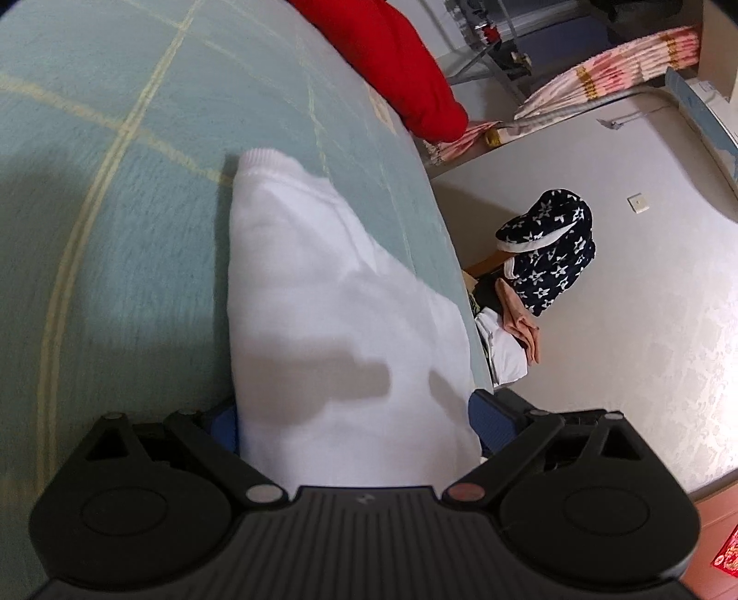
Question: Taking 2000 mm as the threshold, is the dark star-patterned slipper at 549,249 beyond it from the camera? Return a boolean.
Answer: false

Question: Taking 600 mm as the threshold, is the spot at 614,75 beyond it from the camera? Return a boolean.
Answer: true

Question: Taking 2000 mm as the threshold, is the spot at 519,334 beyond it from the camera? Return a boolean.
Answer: false

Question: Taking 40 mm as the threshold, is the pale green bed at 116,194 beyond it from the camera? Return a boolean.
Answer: true

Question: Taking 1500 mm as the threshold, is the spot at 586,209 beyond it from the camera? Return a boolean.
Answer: false

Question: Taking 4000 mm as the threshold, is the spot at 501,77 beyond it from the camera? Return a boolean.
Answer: false

